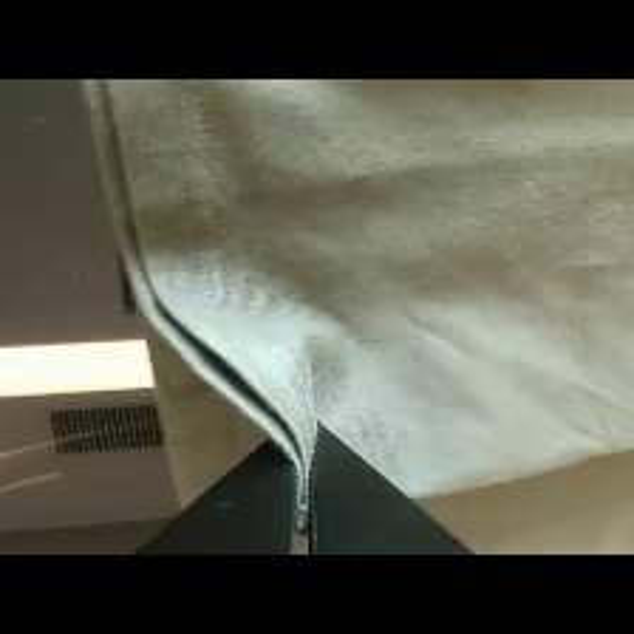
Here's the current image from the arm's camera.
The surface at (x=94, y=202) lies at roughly 17cm from the camera.
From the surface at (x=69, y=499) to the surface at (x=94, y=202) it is 10cm.
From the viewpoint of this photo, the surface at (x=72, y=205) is 18cm away.
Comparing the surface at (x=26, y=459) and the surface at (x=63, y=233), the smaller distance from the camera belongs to the surface at (x=63, y=233).
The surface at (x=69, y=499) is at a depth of 22cm.
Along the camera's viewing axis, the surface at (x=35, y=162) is 17cm out.
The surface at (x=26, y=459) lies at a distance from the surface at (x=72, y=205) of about 8cm.
